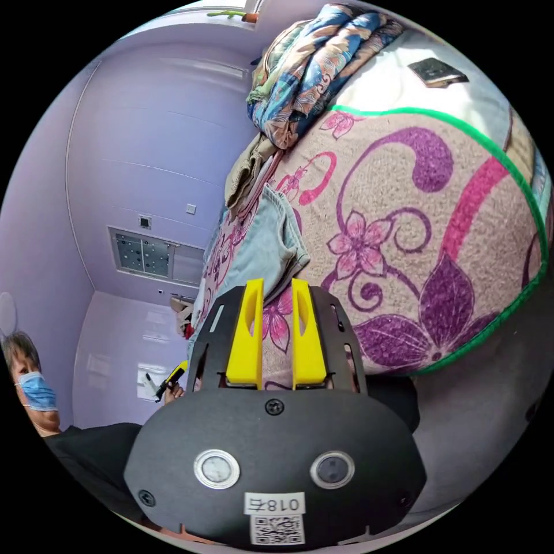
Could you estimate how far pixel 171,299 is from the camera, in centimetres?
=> It's roughly 239.2 centimetres from the lens.
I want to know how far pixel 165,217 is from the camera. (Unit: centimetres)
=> Its depth is about 143.7 centimetres.
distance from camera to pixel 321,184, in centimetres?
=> Close to 21.8 centimetres.
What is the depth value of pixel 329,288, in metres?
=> 0.166 metres from the camera.
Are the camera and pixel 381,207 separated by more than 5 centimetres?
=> yes
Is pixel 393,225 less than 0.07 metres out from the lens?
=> no
